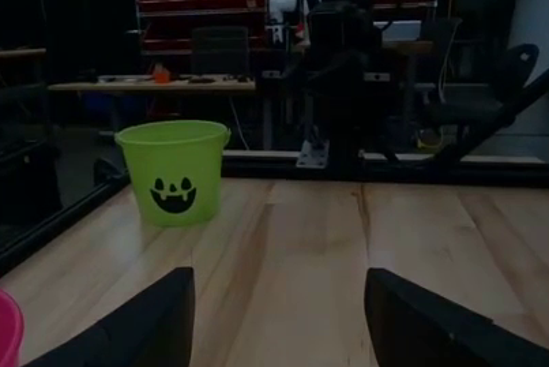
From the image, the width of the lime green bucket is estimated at 4.6 inches.
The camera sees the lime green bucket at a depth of 21.4 inches.
